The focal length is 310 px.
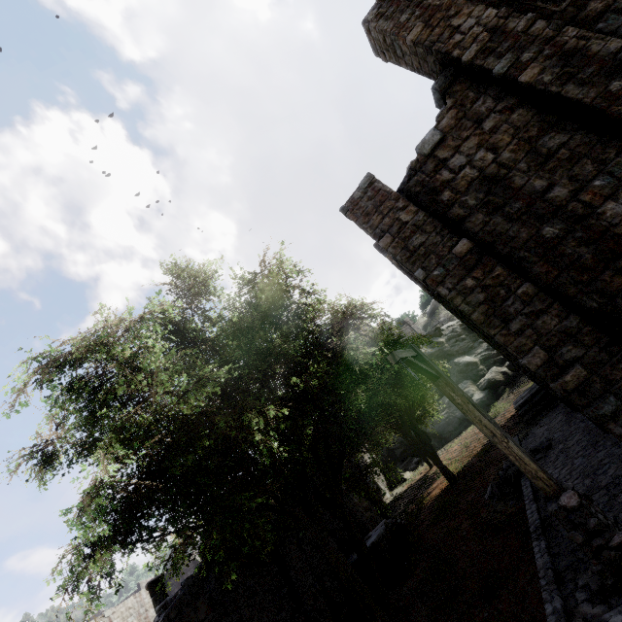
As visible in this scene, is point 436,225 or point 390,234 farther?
point 390,234

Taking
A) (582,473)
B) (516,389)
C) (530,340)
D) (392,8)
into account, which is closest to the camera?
(530,340)

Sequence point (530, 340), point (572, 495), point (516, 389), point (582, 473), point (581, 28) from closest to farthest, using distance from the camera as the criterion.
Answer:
1. point (572, 495)
2. point (530, 340)
3. point (581, 28)
4. point (582, 473)
5. point (516, 389)

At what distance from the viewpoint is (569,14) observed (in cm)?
713

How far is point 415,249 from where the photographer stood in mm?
7926

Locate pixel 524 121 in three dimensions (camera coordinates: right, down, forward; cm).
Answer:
(499, -443, 728)

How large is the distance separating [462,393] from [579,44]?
784 cm

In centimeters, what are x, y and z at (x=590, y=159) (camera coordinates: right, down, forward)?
(590, -319, 657)

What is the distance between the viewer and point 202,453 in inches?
279

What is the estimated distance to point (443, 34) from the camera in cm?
831

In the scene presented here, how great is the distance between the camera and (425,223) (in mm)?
7883

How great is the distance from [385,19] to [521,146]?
602 cm

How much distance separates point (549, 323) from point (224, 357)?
341 inches

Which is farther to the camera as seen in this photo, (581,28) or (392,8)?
(392,8)

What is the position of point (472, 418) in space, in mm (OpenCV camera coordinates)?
(3219, 2137, 6188)

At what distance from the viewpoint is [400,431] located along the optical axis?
19688mm

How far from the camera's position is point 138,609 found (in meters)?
24.8

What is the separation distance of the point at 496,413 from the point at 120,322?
2791 cm

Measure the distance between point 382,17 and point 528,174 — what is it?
22.6ft

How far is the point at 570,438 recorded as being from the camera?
37.2 ft

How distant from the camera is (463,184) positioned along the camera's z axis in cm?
780

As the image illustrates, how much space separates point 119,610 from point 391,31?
38.5m
